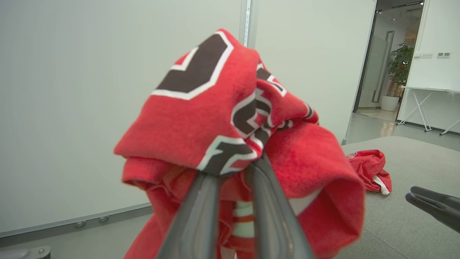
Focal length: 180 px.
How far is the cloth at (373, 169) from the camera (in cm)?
49.8
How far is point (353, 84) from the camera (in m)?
1.260
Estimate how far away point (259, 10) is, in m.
0.789
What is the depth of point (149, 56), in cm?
65.1
